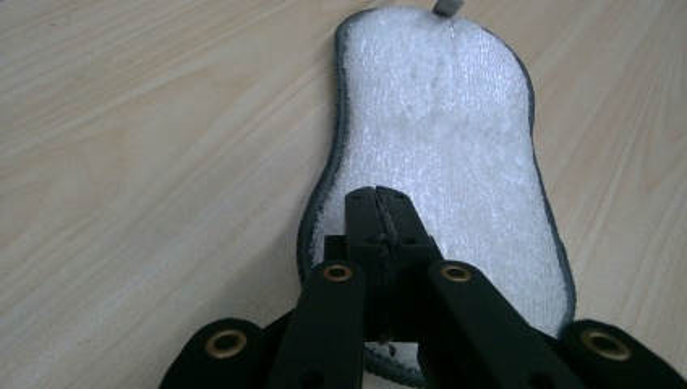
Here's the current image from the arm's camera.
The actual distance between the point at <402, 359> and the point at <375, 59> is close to 127 mm.
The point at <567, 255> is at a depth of 146 mm.
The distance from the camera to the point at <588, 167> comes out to 168 mm.
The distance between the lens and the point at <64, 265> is 114 mm.
